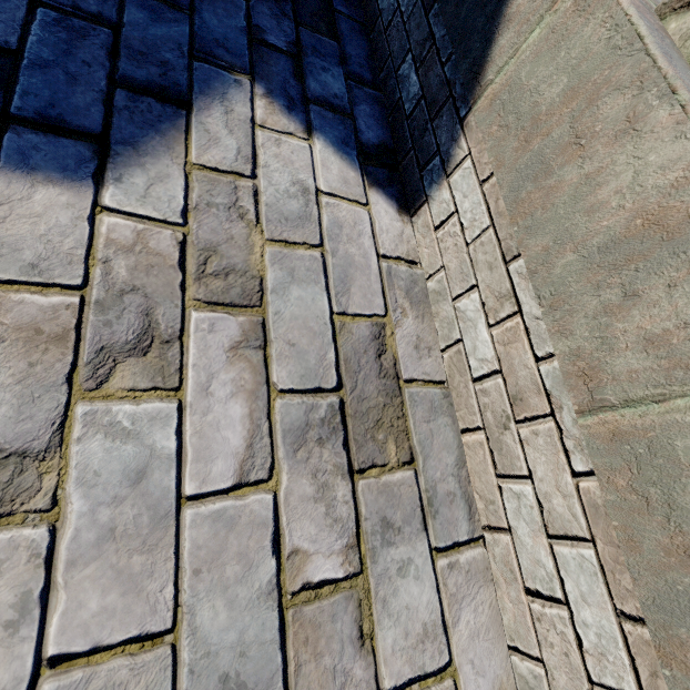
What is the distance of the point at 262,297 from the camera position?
4.57 feet

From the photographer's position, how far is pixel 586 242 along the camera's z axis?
1.10m

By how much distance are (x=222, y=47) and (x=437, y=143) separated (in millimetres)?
1165

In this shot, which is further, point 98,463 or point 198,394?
point 198,394

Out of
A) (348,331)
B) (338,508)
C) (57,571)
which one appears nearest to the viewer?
(57,571)

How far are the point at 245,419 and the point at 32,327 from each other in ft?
2.17

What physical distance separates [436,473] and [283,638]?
748 millimetres

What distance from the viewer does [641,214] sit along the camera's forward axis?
3.20 feet

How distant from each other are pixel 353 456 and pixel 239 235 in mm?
979

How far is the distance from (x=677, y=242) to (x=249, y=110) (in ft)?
5.69

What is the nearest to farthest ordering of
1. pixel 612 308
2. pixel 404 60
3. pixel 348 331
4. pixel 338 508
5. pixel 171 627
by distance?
pixel 171 627, pixel 612 308, pixel 338 508, pixel 348 331, pixel 404 60

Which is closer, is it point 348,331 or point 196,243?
point 196,243

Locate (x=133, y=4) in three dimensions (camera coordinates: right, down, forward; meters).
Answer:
(-0.95, -1.52, 1.60)

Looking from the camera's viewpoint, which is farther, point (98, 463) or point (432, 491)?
point (432, 491)

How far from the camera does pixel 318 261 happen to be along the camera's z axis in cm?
154

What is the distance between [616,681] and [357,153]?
7.49ft

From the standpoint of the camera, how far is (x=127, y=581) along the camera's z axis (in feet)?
2.97

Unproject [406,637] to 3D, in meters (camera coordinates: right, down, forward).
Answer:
(0.20, 0.95, 1.14)

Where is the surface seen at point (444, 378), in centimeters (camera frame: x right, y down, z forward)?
(46, 16, 163)

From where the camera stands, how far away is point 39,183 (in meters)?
1.16

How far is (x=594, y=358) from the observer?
1068 millimetres

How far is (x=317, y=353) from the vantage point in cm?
137

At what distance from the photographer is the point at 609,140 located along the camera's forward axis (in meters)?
1.06
